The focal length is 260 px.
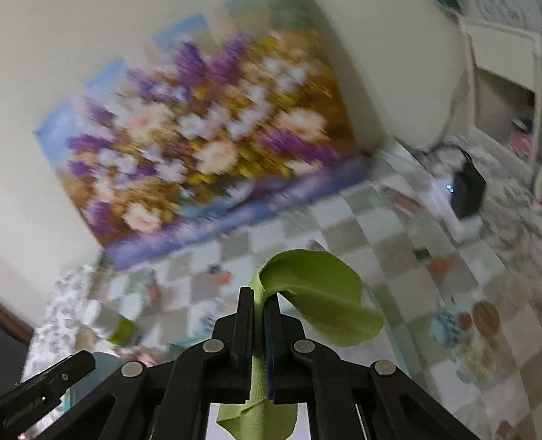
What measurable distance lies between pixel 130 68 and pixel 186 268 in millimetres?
386

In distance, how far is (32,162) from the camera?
43.6cm

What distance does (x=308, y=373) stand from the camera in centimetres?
6.9

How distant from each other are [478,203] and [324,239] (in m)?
0.247

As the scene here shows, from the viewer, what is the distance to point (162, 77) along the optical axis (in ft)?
1.187

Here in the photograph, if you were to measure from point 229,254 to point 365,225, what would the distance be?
238 millimetres

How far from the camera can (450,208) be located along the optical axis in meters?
0.328

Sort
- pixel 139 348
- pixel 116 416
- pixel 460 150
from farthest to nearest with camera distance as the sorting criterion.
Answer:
pixel 460 150, pixel 139 348, pixel 116 416

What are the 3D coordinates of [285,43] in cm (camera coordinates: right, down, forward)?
(2.8, -28.3, 34.9)

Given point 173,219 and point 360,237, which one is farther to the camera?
point 173,219

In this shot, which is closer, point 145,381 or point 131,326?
point 145,381

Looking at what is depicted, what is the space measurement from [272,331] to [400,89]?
547 millimetres

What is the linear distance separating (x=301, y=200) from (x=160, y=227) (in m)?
0.284

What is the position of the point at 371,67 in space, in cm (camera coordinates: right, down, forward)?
(20.1, -29.7, 42.0)

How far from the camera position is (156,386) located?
0.058 meters

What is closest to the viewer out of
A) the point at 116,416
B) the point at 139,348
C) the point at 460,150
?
the point at 116,416

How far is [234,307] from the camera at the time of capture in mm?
378

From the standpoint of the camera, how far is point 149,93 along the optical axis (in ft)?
1.221

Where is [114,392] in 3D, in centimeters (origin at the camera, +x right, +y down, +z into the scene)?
(-4.1, 4.6, 4.9)

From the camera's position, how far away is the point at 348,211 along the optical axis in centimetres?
43.3

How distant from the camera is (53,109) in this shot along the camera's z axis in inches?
14.27

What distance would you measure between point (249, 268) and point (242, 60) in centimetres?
34.0

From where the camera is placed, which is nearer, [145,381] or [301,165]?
[145,381]
